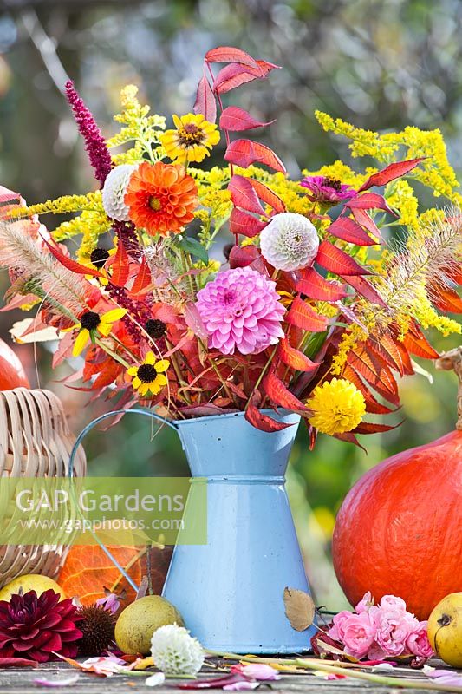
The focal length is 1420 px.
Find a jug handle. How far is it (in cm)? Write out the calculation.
Location: (74, 453)
Opposite edges: (118, 409), (135, 592)
Size in the image = √((135 − 118)² + (592 − 409)²) = 184 px
Physical size ≈ 17.4 cm
Depth = focal length × physical size / size in the image = 1420 × 17.4 / 184 = 134.3 cm
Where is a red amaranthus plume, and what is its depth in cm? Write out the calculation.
Location: (90, 134)
Opposite edges: (69, 80), (103, 184)
Size in the image = √((103 − 69)² + (184 − 80)²) = 109 px
Physical size ≈ 10.4 cm
Depth = focal length × physical size / size in the image = 1420 × 10.4 / 109 = 135.5 cm
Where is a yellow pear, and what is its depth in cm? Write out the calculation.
Location: (447, 629)
Opposite edges: (447, 595), (448, 664)
Size in the image = √((448 − 447)² + (664 − 595)²) = 69 px
Physical size ≈ 6.1 cm
Depth = focal length × physical size / size in the image = 1420 × 6.1 / 69 = 125.5 cm
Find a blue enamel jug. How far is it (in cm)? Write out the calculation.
Location: (237, 537)
Opposite edges: (229, 414), (246, 651)
Size in the image = √((246 − 229)² + (651 − 414)²) = 238 px
Physical size ≈ 22.4 cm
Depth = focal length × physical size / size in the image = 1420 × 22.4 / 238 = 133.6 cm
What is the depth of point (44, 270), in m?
1.33
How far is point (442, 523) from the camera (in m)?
1.39
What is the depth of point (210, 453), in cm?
135.7
